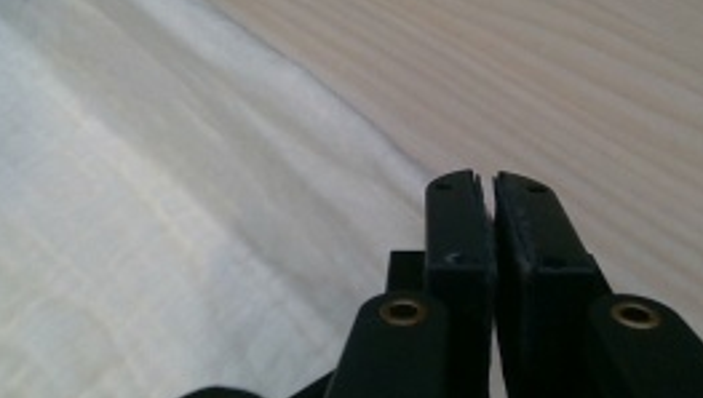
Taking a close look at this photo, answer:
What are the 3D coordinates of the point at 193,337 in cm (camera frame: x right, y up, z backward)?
(-4.0, -3.6, -15.7)

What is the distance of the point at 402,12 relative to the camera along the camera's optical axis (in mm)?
206

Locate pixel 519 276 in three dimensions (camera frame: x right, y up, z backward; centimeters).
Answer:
(2.2, -1.0, -7.5)

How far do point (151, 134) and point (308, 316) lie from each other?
79mm

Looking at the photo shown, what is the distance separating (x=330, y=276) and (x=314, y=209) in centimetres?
2.1

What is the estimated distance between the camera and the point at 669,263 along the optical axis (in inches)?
6.01

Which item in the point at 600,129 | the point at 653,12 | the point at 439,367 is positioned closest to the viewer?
the point at 439,367

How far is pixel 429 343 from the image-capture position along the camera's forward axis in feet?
0.215

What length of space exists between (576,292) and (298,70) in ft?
0.472

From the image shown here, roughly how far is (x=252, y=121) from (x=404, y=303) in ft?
0.416

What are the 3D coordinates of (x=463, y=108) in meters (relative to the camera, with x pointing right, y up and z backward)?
(0.037, 0.029, -0.184)

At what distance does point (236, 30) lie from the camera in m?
0.208

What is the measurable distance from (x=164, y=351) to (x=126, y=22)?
120 millimetres

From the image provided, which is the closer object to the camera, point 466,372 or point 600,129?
point 466,372

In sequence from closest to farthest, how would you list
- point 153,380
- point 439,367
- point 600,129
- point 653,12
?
point 439,367
point 153,380
point 600,129
point 653,12

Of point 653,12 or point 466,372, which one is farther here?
point 653,12

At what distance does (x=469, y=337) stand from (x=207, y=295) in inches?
4.01

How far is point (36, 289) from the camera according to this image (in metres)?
0.168

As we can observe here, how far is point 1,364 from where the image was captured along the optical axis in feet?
0.521

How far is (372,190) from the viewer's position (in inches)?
6.79

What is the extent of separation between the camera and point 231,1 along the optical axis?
21.5cm

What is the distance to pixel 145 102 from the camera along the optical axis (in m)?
0.196

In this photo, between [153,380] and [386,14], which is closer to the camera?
[153,380]
